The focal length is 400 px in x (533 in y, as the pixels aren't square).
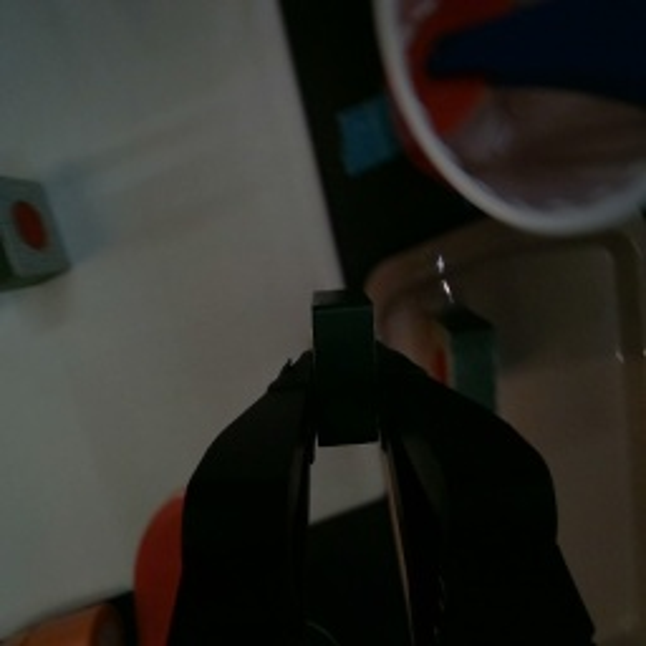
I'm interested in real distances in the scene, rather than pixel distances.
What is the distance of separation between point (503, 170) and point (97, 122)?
0.21m

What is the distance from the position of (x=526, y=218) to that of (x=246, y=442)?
0.302ft

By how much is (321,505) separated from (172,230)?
0.14 metres

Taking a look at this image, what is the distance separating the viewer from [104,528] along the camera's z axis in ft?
0.77

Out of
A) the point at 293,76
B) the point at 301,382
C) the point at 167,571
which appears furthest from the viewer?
the point at 167,571

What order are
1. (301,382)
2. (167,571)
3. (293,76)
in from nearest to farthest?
(301,382) < (293,76) < (167,571)

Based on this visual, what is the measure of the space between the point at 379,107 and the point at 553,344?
0.14 metres

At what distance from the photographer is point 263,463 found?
8.0cm

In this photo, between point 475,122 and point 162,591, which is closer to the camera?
point 475,122

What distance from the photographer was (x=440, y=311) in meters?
0.21

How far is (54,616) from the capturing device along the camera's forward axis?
0.797ft

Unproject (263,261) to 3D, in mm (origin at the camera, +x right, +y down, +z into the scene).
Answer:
(-33, -25, 211)

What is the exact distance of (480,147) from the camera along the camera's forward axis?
202 mm

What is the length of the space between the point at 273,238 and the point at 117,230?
8.4cm

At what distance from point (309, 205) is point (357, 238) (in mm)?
28

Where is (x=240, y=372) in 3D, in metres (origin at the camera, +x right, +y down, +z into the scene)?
(-0.047, 0.020, 0.219)

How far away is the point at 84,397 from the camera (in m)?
0.22

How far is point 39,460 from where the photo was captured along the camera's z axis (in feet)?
0.75

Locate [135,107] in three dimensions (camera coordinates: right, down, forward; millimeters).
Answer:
(-98, -83, 200)

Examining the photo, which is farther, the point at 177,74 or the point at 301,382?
the point at 177,74

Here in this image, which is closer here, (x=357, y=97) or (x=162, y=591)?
(x=357, y=97)

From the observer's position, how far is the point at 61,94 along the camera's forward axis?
0.20 meters

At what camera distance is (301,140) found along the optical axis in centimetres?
20.2
